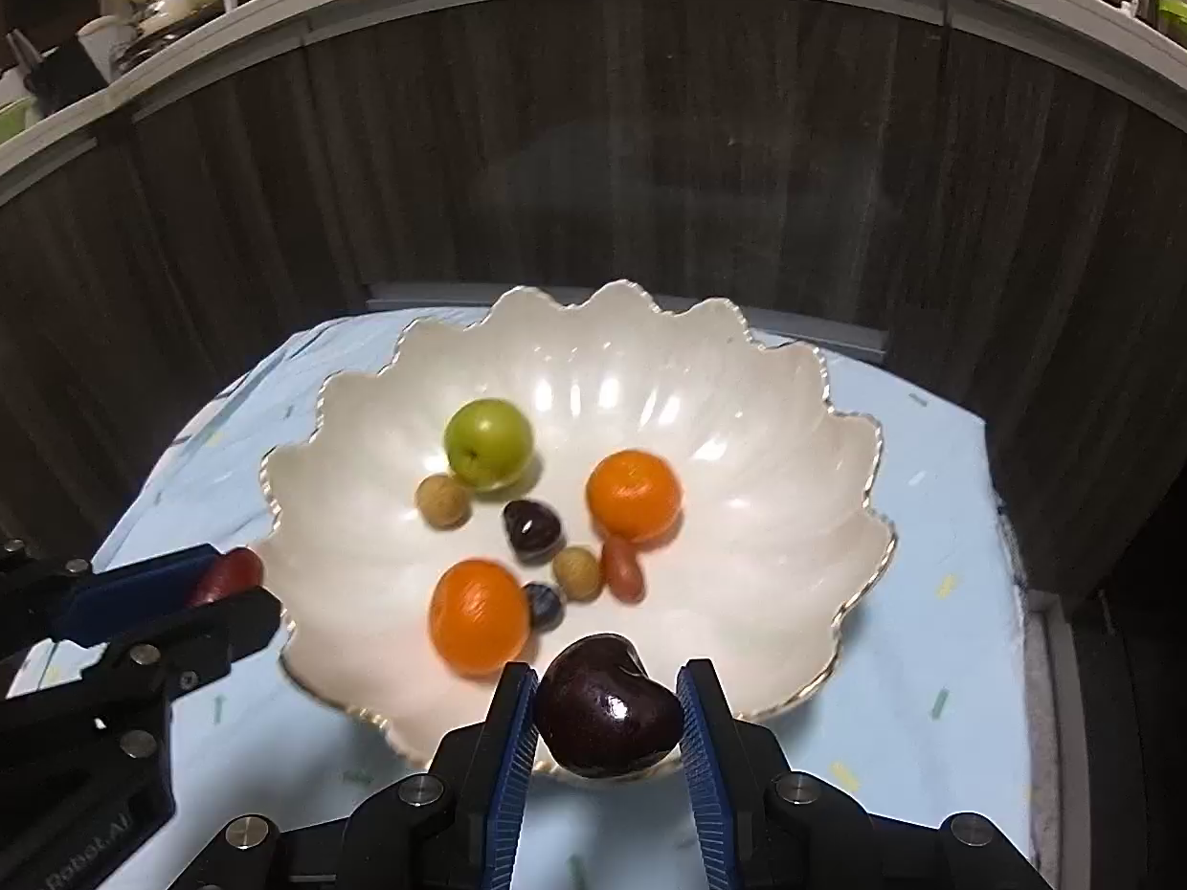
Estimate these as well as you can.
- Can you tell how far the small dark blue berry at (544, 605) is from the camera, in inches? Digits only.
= 10.1
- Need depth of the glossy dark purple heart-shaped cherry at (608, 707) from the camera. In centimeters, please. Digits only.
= 10.5
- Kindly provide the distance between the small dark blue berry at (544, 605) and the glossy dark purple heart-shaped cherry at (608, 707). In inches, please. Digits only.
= 6.0
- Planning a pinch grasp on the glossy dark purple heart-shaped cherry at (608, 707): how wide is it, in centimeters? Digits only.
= 2.5
